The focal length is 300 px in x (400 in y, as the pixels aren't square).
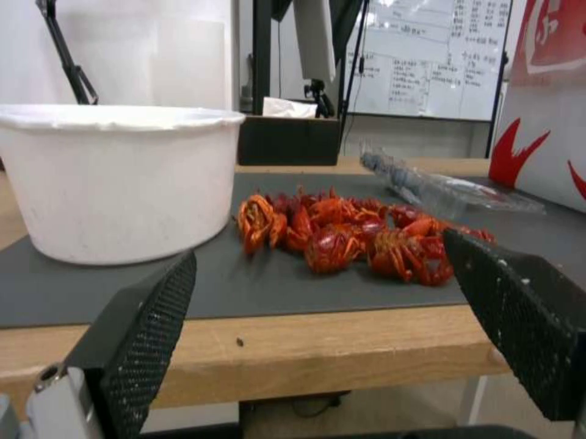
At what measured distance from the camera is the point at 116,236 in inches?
9.50

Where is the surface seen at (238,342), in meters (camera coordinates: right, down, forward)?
(-0.033, 0.056, 0.188)

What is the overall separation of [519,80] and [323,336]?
0.579 metres

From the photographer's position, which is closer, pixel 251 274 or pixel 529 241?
pixel 251 274

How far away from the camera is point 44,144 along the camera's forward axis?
8.23 inches

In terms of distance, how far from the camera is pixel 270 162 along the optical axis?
2.128 feet

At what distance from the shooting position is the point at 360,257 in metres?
0.269

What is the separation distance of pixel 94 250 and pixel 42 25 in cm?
66.0

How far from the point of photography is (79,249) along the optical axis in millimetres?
244

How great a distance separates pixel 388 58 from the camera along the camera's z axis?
2473mm

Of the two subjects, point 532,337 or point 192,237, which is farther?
point 192,237

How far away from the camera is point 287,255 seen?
0.926 feet

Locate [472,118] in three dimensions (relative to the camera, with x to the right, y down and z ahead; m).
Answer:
(1.683, -0.736, 2.716)

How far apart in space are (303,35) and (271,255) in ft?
4.514

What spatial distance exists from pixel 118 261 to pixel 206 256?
0.072 meters

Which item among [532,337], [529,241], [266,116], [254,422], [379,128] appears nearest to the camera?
[532,337]

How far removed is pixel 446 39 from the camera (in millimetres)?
2505
